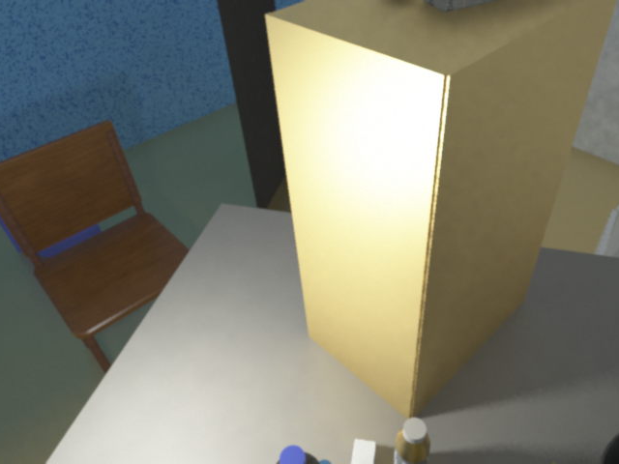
Prompt: Give me the difference in range between the spot at pixel <520, 276> and the bottle at <412, 443>, the first being farther. In centimetres, please. No need to be exact.
Response: 20 centimetres.

Prompt: So which is further, the spot at pixel <313, 115> or the spot at pixel <616, 7>?
Response: The spot at pixel <616, 7>.

Prompt: Is the spot at pixel <111, 280> in front of the spot at pixel <338, 196>, as seen from the camera? Yes or no?
Response: No.

Prompt: whats closer to the camera the spot at pixel <246, 140> or the spot at pixel <470, 435>
Response: The spot at pixel <470, 435>.

Prompt: how far the spot at pixel <520, 276> from the spot at pixel <338, 196>
In centimetres, please. No need to be exact.
Response: 42 centimetres.

